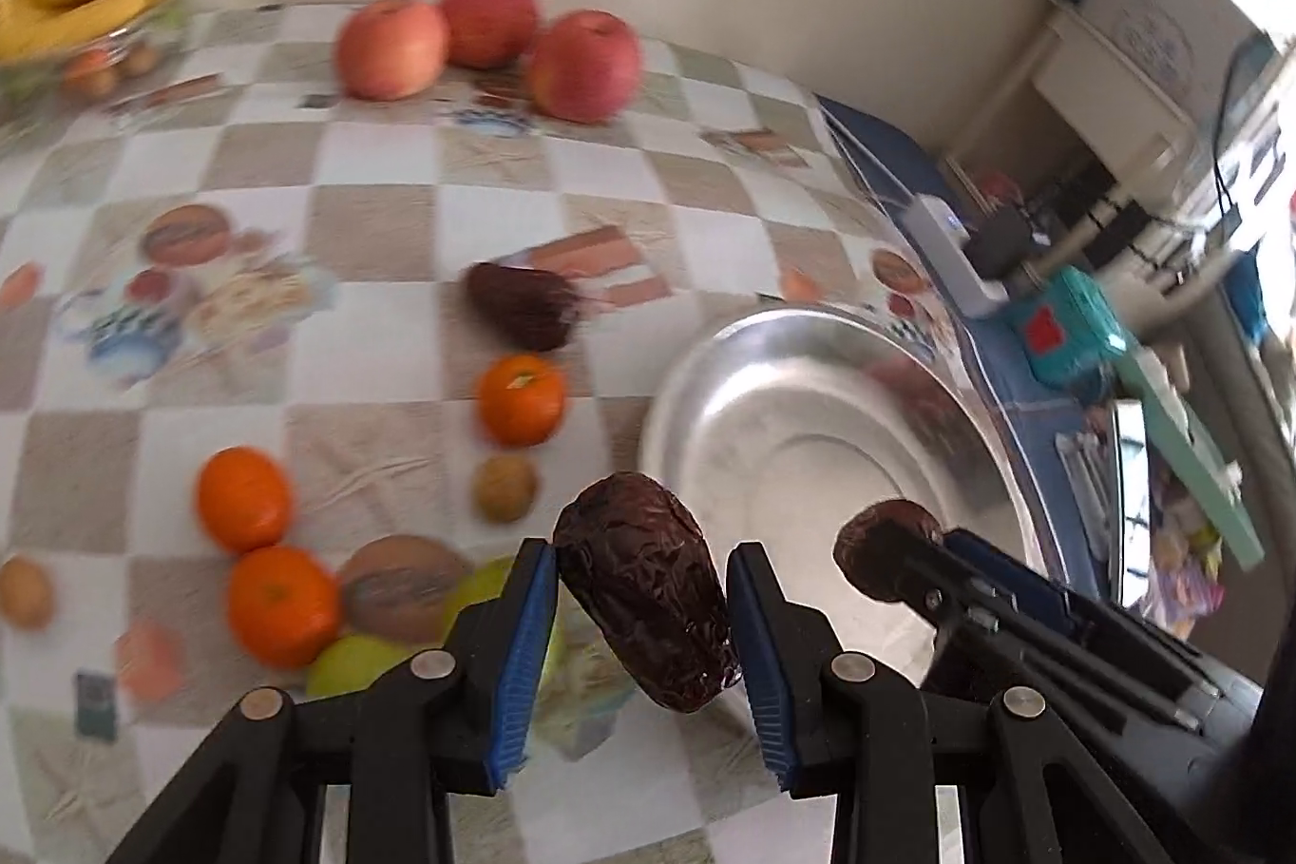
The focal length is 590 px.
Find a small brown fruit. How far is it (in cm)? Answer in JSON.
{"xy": [506, 485], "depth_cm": 19.9}
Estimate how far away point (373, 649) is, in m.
0.15
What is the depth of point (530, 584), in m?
0.10
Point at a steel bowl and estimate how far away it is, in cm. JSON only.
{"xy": [796, 415], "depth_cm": 29.0}
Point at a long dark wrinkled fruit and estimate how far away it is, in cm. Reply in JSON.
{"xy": [633, 557], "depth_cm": 11.1}
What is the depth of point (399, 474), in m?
0.20
